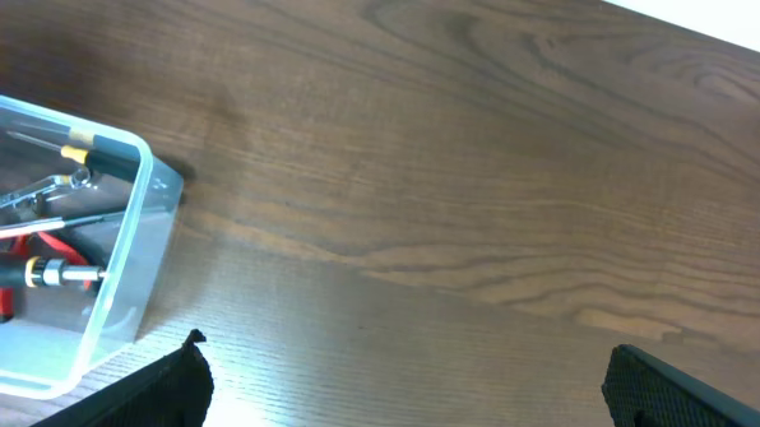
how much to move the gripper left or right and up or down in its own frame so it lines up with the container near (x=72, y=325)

left: 29.5 cm; down: 15.8 cm

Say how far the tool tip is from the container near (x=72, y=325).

approx. 39.9 cm

